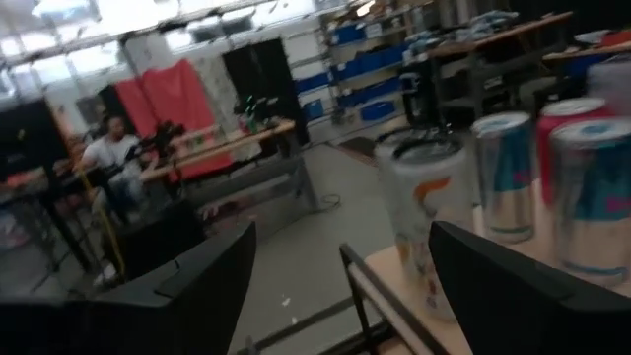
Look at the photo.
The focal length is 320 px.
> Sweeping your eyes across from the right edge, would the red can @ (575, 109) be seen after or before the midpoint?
before
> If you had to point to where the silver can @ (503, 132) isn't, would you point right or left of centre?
left
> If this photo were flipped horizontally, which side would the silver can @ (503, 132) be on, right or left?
left
